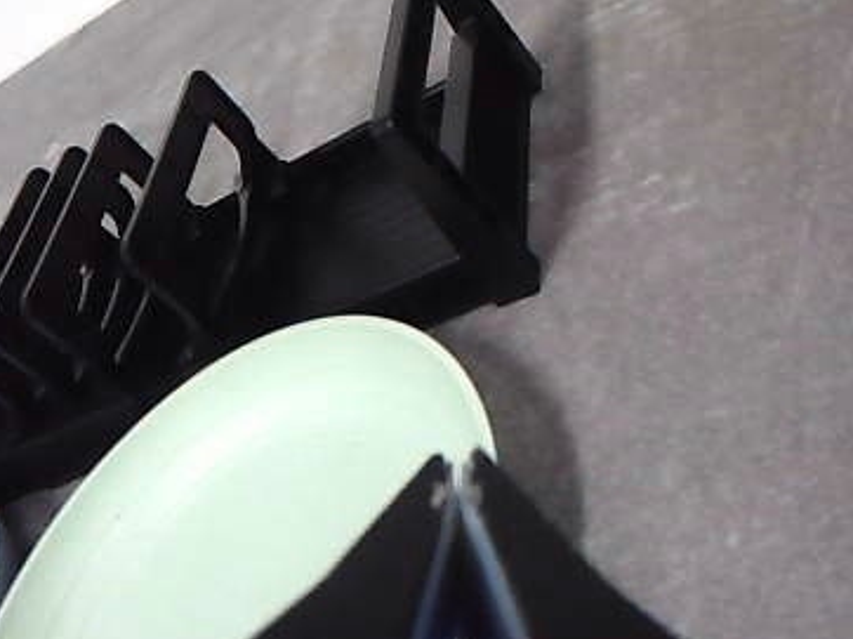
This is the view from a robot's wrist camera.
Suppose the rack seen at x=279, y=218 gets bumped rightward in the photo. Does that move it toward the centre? yes
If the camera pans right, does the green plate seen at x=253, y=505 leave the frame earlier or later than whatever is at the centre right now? earlier
